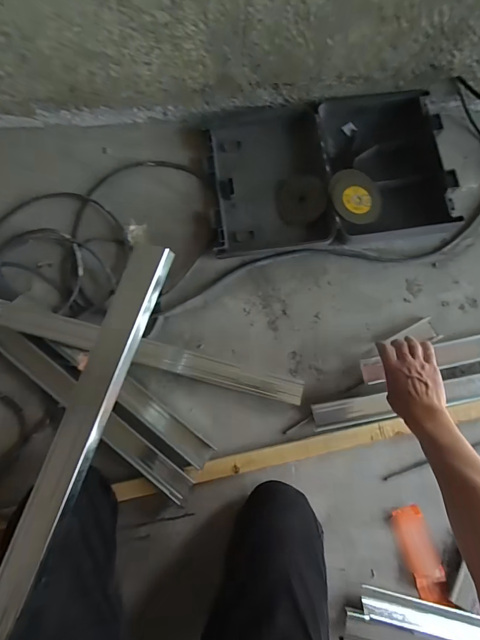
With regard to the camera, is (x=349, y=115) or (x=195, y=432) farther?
(x=349, y=115)

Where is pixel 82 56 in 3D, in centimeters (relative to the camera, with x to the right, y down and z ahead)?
(-28.2, -47.2, 62.2)

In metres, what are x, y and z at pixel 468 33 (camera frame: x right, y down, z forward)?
(0.405, -0.508, 0.615)

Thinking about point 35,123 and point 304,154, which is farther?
point 35,123

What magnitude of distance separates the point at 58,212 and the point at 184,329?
37.3cm

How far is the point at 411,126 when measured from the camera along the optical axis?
72.0 centimetres

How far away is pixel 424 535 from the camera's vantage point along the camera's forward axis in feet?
1.980

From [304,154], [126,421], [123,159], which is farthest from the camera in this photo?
[123,159]

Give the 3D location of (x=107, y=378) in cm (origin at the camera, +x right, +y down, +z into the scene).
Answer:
(-15.3, 6.7, 39.5)

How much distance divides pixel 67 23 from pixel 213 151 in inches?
12.34

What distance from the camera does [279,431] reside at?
0.650 meters

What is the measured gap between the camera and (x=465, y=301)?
706 millimetres

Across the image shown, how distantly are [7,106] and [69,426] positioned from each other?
688 millimetres

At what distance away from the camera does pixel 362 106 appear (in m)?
0.777

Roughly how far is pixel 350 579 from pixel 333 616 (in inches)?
2.51

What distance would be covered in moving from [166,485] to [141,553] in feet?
0.387

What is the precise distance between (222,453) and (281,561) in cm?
19.8

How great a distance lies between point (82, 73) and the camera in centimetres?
66.7

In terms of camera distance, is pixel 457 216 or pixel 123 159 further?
pixel 123 159

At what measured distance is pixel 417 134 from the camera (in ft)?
2.345

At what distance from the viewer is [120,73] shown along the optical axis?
2.178 ft

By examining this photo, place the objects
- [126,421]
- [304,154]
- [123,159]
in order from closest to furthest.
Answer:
[126,421] → [304,154] → [123,159]

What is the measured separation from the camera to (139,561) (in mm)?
593
